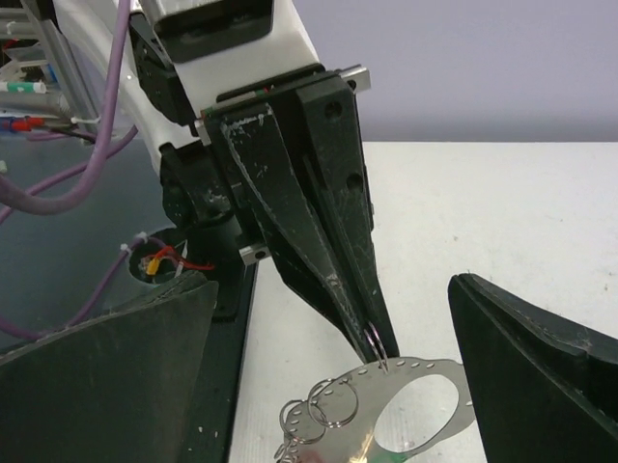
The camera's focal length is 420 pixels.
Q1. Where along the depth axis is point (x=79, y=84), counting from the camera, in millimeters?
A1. 658 mm.

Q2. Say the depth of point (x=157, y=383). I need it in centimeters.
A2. 11.1 cm.

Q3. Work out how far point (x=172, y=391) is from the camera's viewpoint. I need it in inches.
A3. 4.7 in.

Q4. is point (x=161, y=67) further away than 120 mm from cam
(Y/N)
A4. Y.

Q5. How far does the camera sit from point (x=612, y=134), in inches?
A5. 27.9 in.

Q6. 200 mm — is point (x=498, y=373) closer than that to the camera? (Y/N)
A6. Y.

